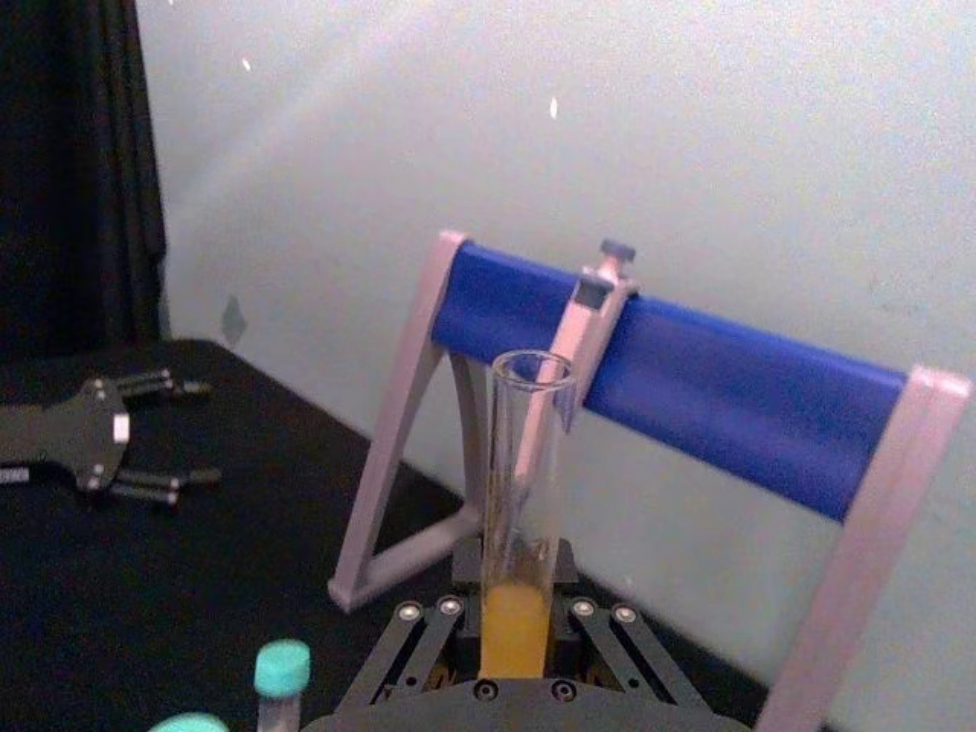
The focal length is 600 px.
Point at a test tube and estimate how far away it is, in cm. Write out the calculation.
Pixel: (510, 555)
Edges: (485, 512), (559, 516)
Size in the image = √((559 - 485)² + (516 - 512)²) = 74 px
Actual size ≈ 1.6 cm
Distance = focal length × actual size / size in the image = 600 × 1.6 / 74 = 13.0 cm
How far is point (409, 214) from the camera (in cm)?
56.9
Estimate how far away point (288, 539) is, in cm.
50.0
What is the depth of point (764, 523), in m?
0.407
